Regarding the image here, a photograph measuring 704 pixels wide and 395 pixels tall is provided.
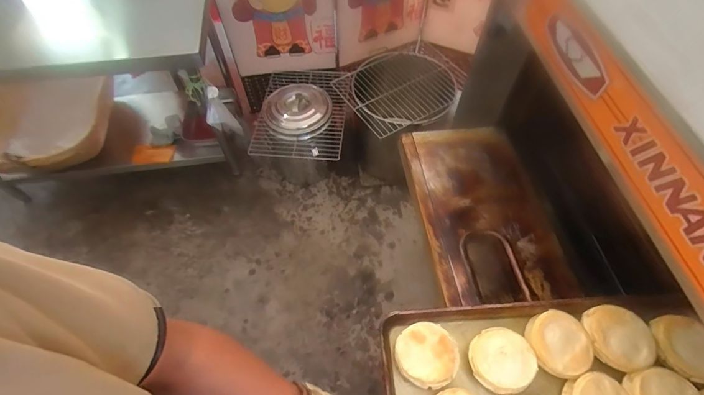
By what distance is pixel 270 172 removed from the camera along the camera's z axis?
6.443ft

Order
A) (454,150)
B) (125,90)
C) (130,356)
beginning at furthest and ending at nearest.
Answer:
(125,90) > (454,150) > (130,356)

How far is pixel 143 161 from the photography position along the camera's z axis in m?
1.812

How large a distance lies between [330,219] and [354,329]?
0.549m

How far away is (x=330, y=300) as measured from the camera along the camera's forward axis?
1601 millimetres

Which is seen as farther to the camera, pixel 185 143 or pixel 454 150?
pixel 185 143

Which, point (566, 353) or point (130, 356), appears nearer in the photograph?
point (130, 356)

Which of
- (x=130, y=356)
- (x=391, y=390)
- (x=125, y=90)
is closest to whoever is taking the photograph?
(x=130, y=356)

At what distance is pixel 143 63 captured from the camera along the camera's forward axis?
129.4 centimetres

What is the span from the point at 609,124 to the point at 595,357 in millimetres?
397

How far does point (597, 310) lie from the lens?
641 mm

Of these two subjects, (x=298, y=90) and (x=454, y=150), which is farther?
(x=298, y=90)

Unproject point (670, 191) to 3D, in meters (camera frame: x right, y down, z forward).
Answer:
(0.382, -0.007, 0.434)

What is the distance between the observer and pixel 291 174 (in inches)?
77.39

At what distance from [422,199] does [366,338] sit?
35.36 inches

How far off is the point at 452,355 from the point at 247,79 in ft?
5.807

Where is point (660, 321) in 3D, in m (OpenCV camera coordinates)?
(0.553, 0.222, 0.649)

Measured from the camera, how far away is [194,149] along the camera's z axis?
1774 mm

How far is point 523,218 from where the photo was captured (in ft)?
2.622

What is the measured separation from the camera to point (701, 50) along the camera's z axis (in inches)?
18.83

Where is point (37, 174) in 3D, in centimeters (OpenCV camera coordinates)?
(-149.3, -11.1, 171.7)

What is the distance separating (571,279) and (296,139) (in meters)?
1.204

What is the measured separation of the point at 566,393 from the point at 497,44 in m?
0.727
